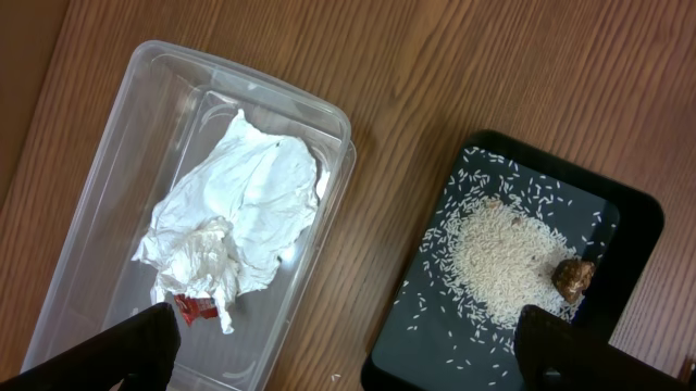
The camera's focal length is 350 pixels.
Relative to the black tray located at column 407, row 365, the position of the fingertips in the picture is higher.
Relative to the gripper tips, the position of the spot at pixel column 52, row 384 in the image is lower.
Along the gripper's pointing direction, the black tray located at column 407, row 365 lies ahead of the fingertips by 186 mm.
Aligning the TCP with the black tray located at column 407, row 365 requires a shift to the right.
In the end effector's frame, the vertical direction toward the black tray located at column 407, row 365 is down.
